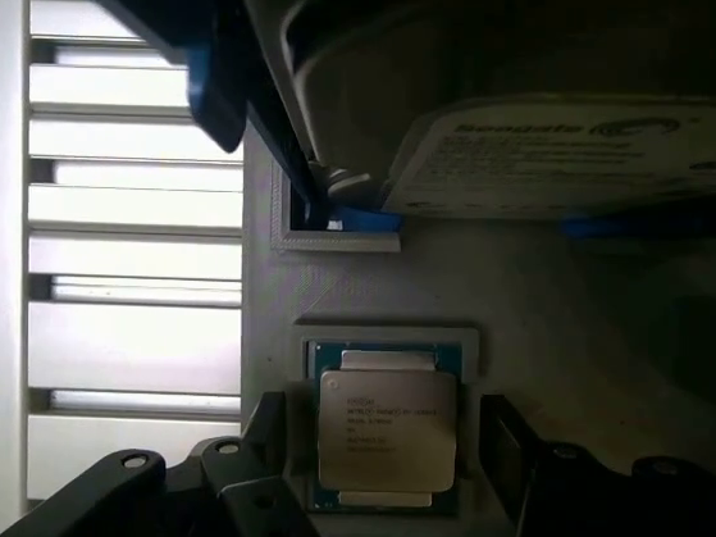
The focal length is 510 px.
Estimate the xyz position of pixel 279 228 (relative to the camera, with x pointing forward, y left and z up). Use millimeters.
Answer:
(126, 20, 10)

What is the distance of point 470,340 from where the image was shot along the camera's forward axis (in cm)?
15.6

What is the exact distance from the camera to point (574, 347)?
16.6 centimetres

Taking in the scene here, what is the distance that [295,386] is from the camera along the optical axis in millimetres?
163

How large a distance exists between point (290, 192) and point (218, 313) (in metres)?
0.064

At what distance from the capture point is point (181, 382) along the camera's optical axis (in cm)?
17.2

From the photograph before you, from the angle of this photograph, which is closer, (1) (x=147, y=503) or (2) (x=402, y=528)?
(1) (x=147, y=503)

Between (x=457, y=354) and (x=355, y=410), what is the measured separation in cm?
3.6

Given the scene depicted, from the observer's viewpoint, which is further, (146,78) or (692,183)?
(146,78)

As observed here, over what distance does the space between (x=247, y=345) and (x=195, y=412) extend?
3.3 cm

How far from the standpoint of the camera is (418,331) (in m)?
0.157

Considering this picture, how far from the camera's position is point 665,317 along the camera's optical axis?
16.6 cm

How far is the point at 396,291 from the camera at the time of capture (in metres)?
0.164

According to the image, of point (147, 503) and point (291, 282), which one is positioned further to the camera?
point (291, 282)

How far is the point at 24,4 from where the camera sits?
0.535ft

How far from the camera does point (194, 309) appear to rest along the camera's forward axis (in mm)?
170

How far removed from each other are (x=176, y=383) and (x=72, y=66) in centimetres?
11.4

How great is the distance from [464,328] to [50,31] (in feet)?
0.555

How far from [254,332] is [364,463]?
0.053 m

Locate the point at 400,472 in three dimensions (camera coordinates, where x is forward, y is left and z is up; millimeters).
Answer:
(154, -13, -62)

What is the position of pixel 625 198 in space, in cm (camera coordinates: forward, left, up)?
(10.7, -5.6, 1.5)
